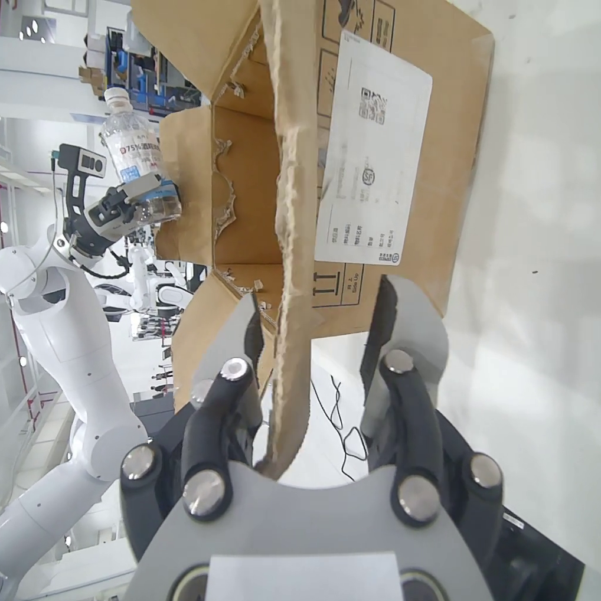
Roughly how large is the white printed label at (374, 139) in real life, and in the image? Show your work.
Physical size ~ 12.9 cm
Endpoints: (358, 262), (387, 52)
Size in the image = sqrt((387 - 358)**2 + (262 - 52)**2) = 212 px
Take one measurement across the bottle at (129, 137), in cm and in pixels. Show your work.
Physical size ~ 19.3 cm
Endpoints: (108, 88), (164, 220)
Size in the image = sqrt((164 - 108)**2 + (220 - 88)**2) = 143 px
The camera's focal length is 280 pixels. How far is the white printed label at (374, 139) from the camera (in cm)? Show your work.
Distance = focal length * physical size / size in the image = 280 * 12.9 / 212 = 17.0 cm
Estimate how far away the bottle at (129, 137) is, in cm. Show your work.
Distance = focal length * physical size / size in the image = 280 * 19.3 / 143 = 37.8 cm
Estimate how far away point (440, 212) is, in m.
0.221
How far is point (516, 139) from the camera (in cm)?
19.3
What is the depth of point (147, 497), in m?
0.063
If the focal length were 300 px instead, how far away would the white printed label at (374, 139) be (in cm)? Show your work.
Distance = focal length * physical size / size in the image = 300 * 12.9 / 212 = 18.3 cm
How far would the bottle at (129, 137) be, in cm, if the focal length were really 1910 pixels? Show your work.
Distance = focal length * physical size / size in the image = 1910 * 19.3 / 143 = 257.8 cm
